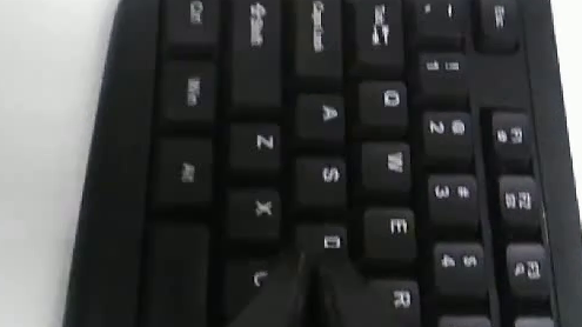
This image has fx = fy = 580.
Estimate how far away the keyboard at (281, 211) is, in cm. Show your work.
Physical size ≈ 14.3 cm
Edges: (83, 203), (578, 225)
Apparent size = √((578 - 83)² + (225 - 203)²) = 495 px
Depth = focal length × physical size / apparent size = 580 × 14.3 / 495 = 16.8 cm
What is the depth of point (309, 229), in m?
0.161
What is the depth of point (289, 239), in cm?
16.2
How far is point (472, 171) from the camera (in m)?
0.171
